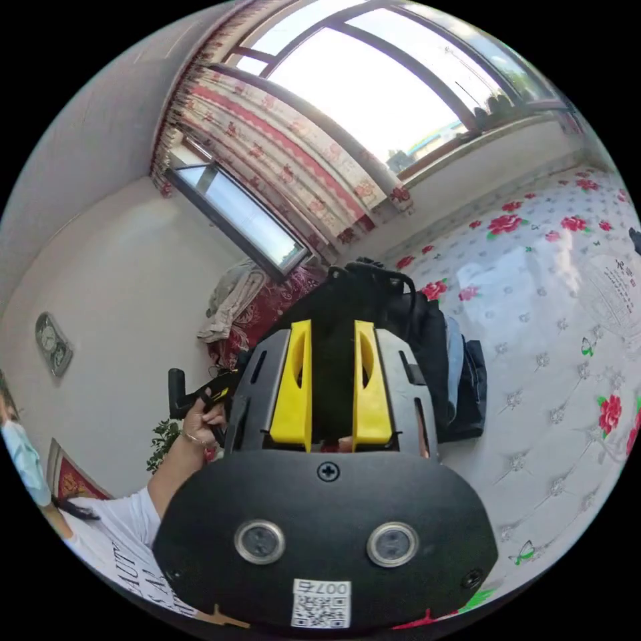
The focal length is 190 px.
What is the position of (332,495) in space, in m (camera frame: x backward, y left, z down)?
(-0.037, -0.003, 0.044)

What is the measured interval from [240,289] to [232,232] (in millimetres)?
493

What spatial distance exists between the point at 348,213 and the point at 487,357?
1.365m

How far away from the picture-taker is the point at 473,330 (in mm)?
503

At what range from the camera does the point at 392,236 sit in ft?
4.201

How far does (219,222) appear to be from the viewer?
1258 millimetres

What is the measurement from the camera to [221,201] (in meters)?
1.551

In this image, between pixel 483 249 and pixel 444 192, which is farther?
pixel 444 192

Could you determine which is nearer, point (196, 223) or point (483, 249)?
point (483, 249)

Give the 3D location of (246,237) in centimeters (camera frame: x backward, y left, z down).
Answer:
(-134.6, 61.3, -72.4)

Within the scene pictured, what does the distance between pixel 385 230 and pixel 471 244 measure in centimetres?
67.5

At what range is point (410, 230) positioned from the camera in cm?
119.2

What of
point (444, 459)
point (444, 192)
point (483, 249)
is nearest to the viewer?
point (444, 459)

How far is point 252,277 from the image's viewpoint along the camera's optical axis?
4.628 ft

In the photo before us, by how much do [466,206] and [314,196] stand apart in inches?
45.54

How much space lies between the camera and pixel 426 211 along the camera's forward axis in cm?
105.7

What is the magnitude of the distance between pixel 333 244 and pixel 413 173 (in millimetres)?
865

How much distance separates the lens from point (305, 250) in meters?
1.661

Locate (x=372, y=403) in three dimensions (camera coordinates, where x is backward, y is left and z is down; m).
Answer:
(-0.068, -0.020, 0.030)

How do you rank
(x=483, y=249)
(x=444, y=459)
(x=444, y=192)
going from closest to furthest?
(x=444, y=459), (x=483, y=249), (x=444, y=192)

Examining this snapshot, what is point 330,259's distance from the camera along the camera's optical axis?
1.621 meters

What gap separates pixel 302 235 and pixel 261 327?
937 mm
